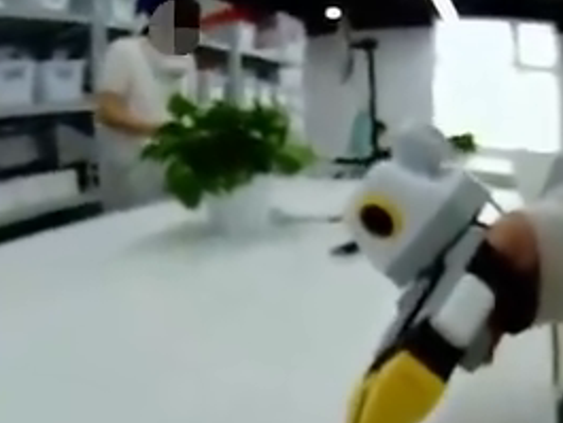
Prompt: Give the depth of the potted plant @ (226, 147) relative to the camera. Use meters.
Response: 0.885

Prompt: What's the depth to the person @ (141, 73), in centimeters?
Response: 167.5

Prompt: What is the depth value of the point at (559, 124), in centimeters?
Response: 443.3

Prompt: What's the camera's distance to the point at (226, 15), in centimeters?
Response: 402.6

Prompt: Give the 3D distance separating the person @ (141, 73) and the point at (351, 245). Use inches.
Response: 49.6

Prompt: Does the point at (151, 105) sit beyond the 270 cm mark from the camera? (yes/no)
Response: No

